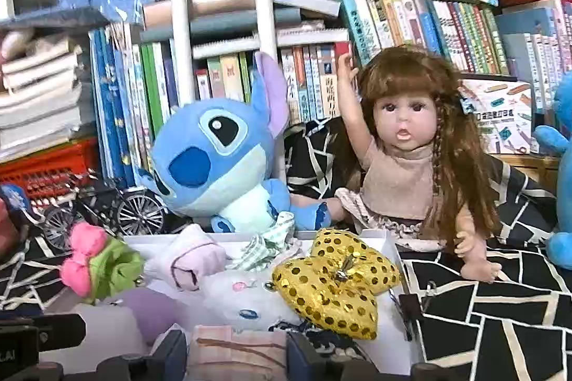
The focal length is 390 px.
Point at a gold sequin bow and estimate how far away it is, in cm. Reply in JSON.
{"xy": [331, 287], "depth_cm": 26.2}
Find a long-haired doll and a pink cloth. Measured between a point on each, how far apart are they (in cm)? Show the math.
Long-haired doll: pixel (416, 141), depth ~ 34.6 cm
Pink cloth: pixel (88, 240), depth ~ 33.8 cm
Offset in the image plane ~ 32.8 cm
Depth offset = 34.6 - 33.8 = 0.8 cm
Straight-line distance = sqrt(offset in the image plane**2 + depth offset**2) = sqrt(32.8**2 + 0.8**2) = 32.8 cm
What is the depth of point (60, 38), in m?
0.478
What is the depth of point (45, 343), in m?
0.150
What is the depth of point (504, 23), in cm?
39.9
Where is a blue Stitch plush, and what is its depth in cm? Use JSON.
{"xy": [212, 153], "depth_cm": 38.5}
